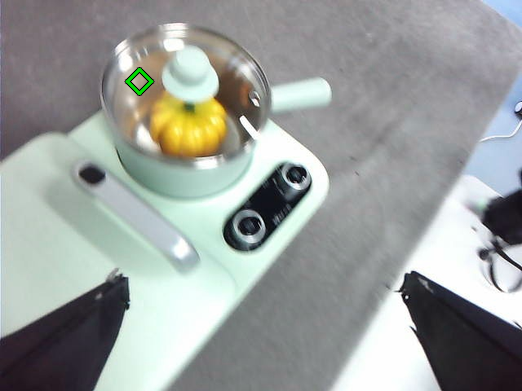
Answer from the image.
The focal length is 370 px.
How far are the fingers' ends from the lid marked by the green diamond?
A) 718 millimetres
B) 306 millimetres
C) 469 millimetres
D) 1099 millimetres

B) 306 millimetres

